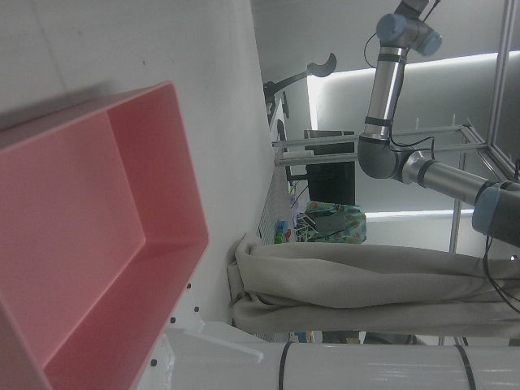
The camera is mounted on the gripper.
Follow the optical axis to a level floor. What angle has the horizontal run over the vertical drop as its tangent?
78°
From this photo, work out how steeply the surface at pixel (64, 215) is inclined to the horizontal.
1°
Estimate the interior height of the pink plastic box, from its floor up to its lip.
10 cm
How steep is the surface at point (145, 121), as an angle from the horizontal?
89°
